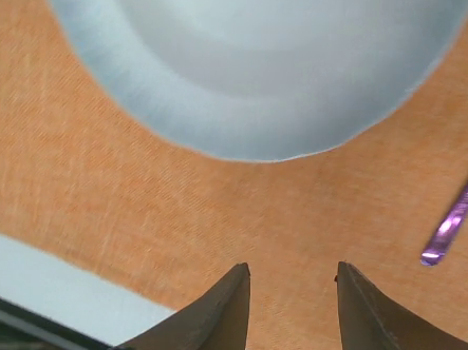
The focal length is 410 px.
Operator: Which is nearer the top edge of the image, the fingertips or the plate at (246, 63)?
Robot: the plate at (246, 63)
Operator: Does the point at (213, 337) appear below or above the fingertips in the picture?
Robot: below
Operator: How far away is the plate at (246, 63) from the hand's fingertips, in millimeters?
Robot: approximately 127mm
